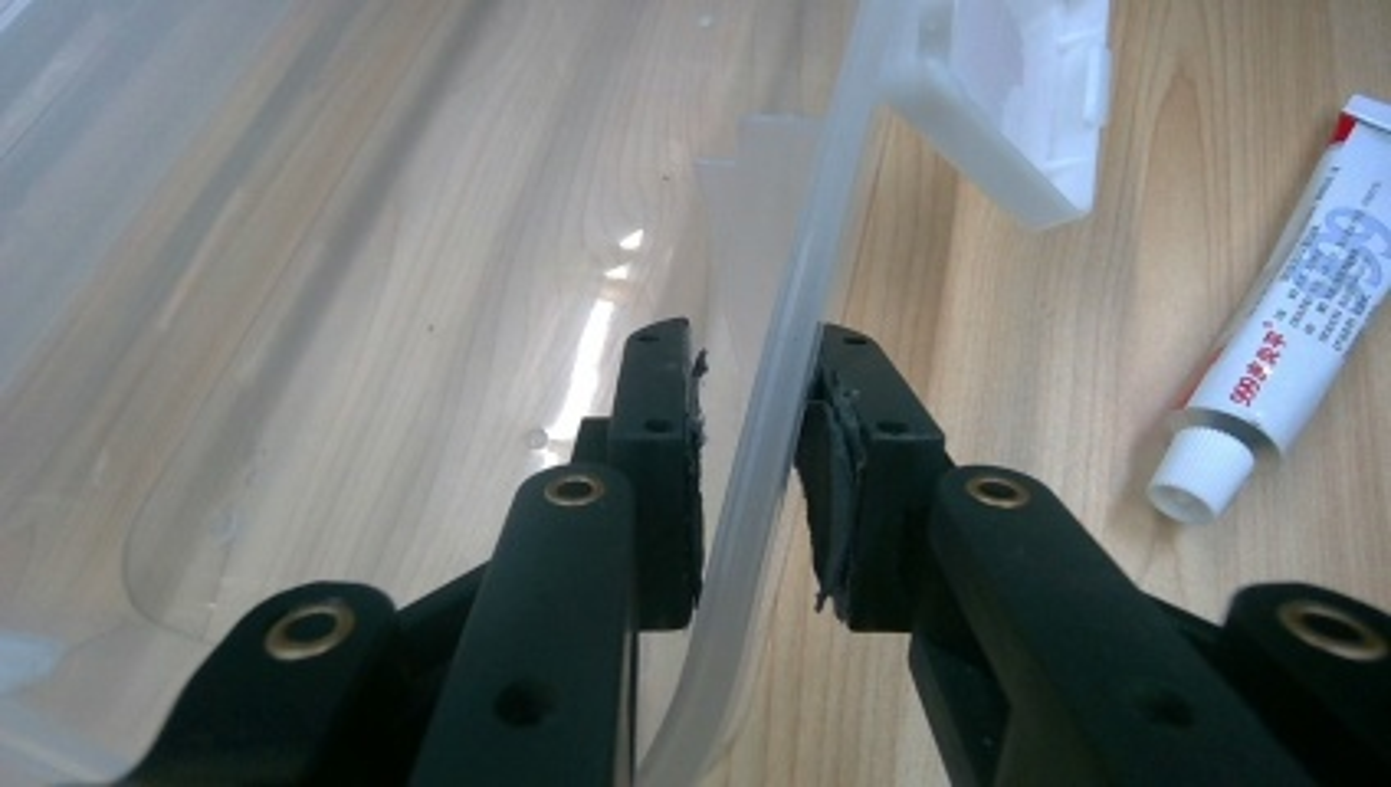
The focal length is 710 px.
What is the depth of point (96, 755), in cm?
16.8
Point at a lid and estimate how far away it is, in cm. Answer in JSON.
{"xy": [1208, 460], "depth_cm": 14.5}
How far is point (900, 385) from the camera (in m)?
0.091
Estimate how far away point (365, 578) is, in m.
0.178
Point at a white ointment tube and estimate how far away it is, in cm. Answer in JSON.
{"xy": [1287, 339], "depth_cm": 15.0}
